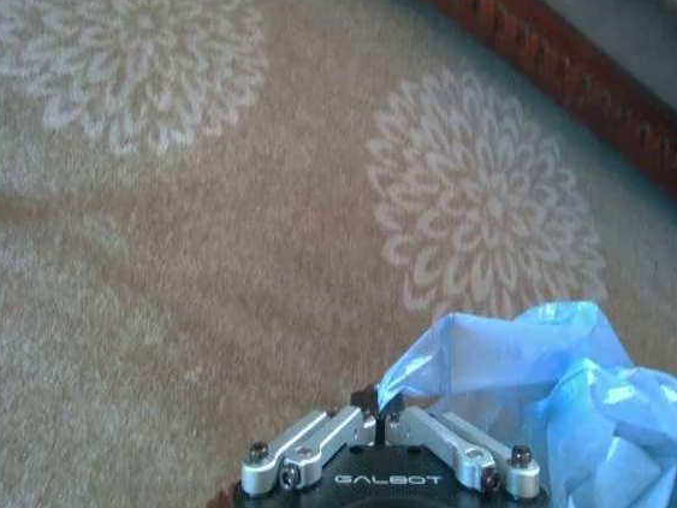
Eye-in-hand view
the patterned carpet at pixel 207,281 camera distance (millimeters)	450
pixel 60,157 vs pixel 123,35 farther	pixel 123,35
more distant: pixel 427,450 or pixel 363,335	pixel 363,335
closer: pixel 309,370 or pixel 665,25	pixel 309,370
